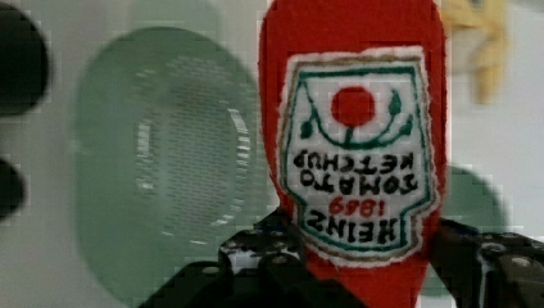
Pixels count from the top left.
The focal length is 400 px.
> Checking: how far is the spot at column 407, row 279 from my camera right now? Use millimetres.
151
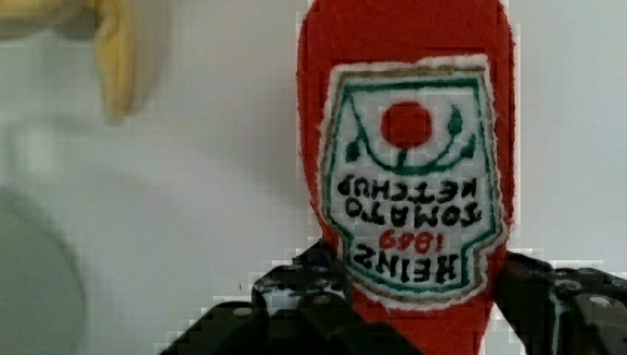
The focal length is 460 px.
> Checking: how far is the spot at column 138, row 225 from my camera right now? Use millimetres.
228
